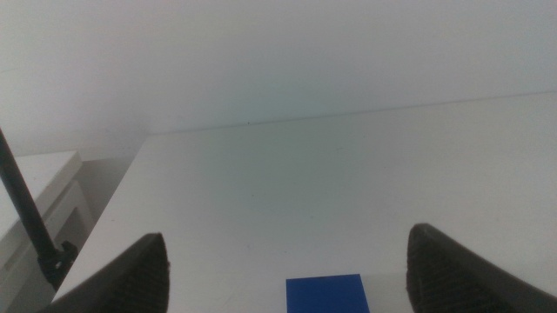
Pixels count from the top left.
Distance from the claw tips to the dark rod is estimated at 43 centimetres.
